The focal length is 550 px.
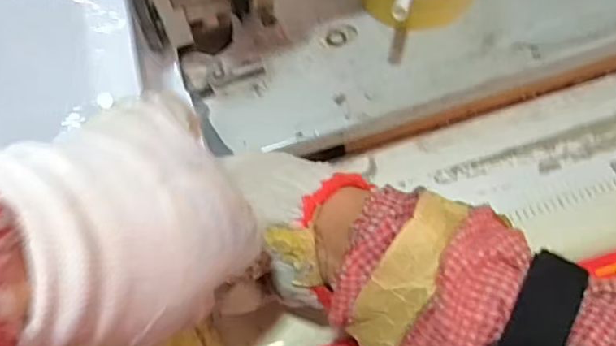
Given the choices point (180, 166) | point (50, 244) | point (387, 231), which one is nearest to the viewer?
point (50, 244)

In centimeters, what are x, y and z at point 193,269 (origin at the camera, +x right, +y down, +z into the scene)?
(-3.8, 3.2, 17.9)

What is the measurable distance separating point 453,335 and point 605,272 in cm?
16.9

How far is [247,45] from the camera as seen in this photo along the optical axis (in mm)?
369

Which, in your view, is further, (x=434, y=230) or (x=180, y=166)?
(x=434, y=230)

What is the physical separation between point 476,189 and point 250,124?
15.8 cm

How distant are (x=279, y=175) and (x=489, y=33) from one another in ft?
0.637

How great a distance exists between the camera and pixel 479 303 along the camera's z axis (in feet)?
0.743

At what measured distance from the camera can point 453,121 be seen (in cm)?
40.1

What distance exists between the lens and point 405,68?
1.167ft

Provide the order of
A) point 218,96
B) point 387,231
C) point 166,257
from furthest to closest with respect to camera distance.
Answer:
point 218,96
point 387,231
point 166,257

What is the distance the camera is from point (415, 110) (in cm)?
34.9

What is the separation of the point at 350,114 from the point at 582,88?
0.191 meters

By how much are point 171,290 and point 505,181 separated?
0.882 ft

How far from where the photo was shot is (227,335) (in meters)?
0.330

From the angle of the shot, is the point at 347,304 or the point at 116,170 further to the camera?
the point at 347,304

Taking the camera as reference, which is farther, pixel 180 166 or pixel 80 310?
pixel 180 166

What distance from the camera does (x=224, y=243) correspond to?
190 mm

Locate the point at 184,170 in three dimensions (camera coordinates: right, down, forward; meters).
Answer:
(-0.044, -0.001, 0.191)

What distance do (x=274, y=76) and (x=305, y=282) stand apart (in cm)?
15.2

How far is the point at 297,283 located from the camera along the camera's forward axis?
262 millimetres

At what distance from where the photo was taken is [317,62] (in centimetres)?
36.1

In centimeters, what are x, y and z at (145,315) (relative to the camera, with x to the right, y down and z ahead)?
(-5.1, 4.5, 17.0)
